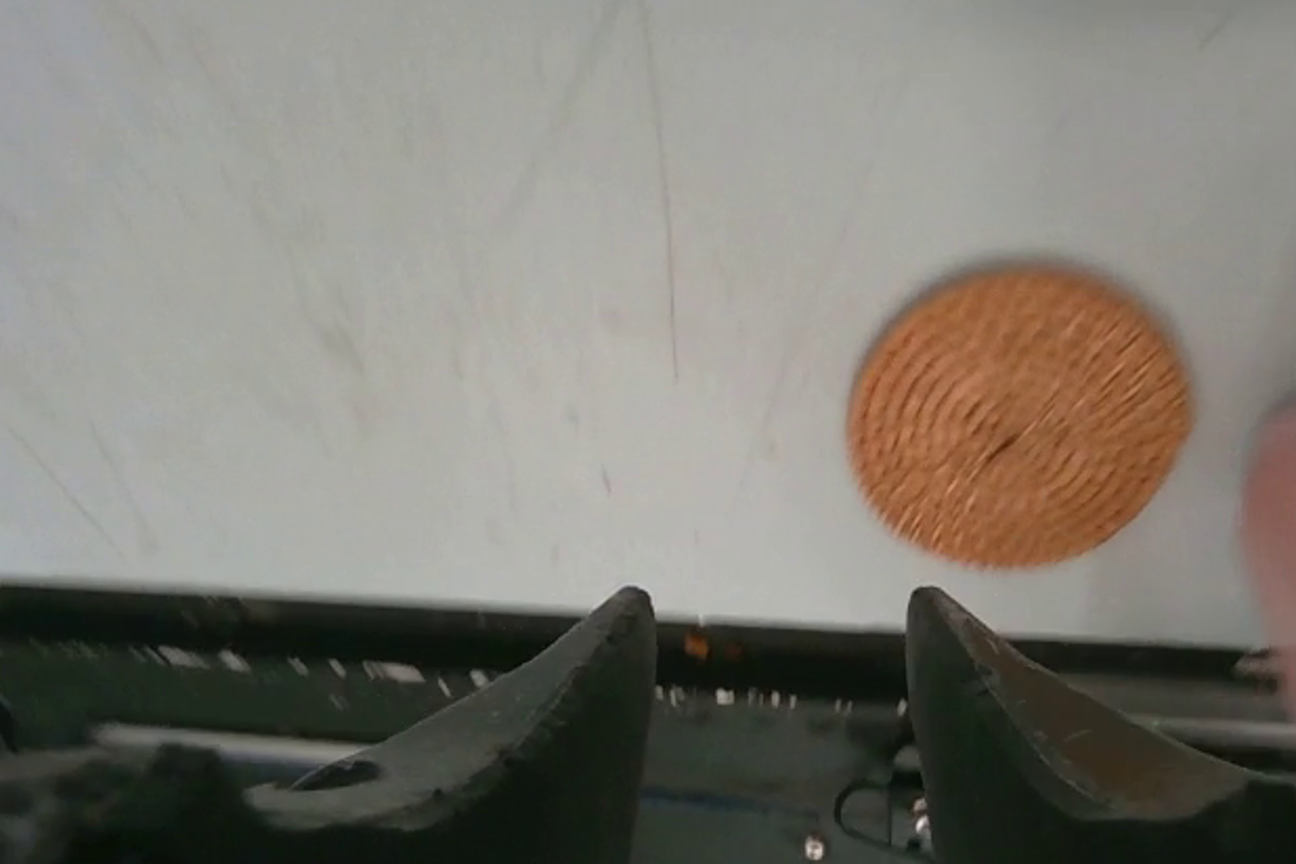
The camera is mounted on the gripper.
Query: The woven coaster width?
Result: About 0.100 m.
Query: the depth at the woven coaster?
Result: About 0.269 m.
